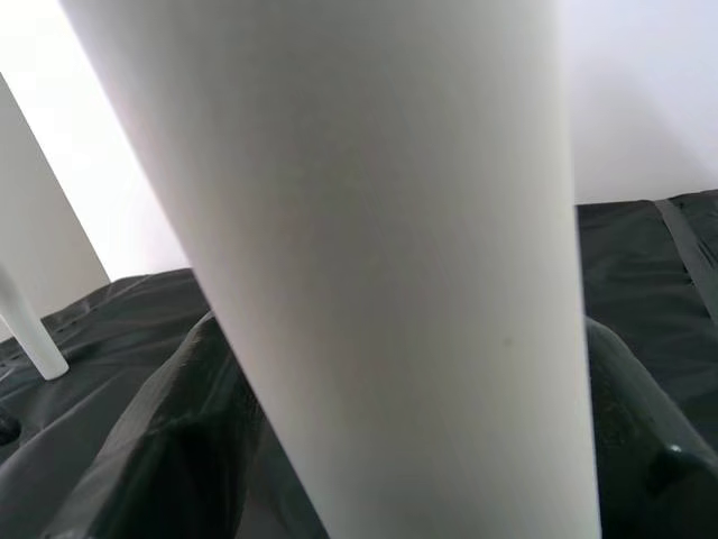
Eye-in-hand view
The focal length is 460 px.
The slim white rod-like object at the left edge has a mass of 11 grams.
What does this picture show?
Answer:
A large, smooth, pale object blocks the middle of the view, with dark wrinkled sheeting and pale walls behind it.
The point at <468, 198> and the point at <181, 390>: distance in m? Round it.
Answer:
around 0.05 meters
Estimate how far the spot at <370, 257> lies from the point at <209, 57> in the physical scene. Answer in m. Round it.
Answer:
around 0.03 meters
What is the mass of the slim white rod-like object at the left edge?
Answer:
11 grams
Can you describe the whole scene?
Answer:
A smooth, pale object, wider at the top than the bottom, fills the centre of the view very close to the camera. Behind it, black wrinkled material stretches across the lower part, with bright, pale walls above. A slim white rod-like object pokes in at the left edge.
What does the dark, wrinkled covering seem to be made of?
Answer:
Thin plastic sheeting or fabric
